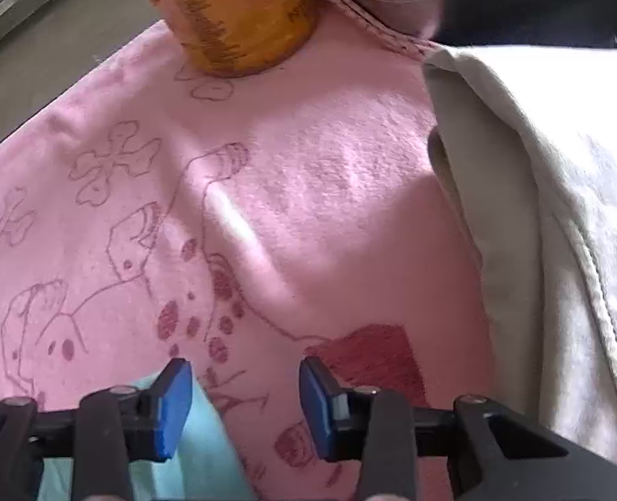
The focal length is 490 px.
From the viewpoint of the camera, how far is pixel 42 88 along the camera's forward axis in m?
1.28

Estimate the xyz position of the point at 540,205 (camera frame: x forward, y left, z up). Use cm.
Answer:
(11.9, -6.2, 1.2)

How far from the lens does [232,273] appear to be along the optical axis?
207mm

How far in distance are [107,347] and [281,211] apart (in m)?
0.10

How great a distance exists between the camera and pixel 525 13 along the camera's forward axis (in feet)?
0.74

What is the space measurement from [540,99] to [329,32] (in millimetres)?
176

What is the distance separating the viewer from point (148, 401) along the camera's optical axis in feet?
0.32

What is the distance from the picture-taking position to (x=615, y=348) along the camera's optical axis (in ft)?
0.32

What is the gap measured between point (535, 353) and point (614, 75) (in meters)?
0.10

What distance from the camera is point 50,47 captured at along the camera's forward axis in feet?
4.74

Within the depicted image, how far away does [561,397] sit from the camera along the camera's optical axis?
3.83 inches

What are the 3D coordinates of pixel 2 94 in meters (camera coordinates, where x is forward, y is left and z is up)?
(1.409, 1.063, 0.562)

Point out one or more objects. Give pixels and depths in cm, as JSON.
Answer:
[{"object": "teal garment", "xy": [198, 462], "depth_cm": 14.4}]

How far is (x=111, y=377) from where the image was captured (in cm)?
20.0

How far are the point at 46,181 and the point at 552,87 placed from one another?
307 mm

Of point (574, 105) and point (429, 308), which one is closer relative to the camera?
point (574, 105)

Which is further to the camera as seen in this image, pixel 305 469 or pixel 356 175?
pixel 356 175

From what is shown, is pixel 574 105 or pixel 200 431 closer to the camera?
pixel 574 105
